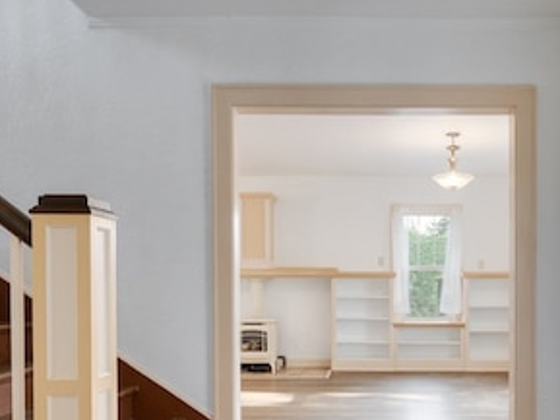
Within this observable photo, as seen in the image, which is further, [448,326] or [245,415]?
[448,326]

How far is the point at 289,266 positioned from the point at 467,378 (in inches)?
110

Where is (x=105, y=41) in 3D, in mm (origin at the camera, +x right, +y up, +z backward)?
(-906, 905, -3562)

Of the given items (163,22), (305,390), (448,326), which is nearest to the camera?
(163,22)

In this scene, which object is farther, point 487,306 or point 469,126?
point 487,306

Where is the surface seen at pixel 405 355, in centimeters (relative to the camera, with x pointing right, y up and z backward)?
(163, -187, -725)

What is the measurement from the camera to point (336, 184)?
793 cm

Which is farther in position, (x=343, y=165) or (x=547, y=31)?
(x=343, y=165)

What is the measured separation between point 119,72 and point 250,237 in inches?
177

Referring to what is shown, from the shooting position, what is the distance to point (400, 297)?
7.47m

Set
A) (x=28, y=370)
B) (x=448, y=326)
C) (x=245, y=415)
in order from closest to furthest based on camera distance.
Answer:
1. (x=28, y=370)
2. (x=245, y=415)
3. (x=448, y=326)

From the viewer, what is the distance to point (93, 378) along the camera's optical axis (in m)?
2.23

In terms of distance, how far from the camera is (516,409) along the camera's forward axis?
2982 mm

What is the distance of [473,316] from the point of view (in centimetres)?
717

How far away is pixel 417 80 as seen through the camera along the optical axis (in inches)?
128

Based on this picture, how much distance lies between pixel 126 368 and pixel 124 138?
1.27 m

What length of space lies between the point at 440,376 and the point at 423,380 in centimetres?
37

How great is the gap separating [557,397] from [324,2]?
97.4 inches

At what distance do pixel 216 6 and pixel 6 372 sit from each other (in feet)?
6.74

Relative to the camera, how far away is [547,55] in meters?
3.13

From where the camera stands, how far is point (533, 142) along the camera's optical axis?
309cm

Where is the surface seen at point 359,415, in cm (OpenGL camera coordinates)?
(68, -173, -477)

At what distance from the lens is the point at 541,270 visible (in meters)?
3.03
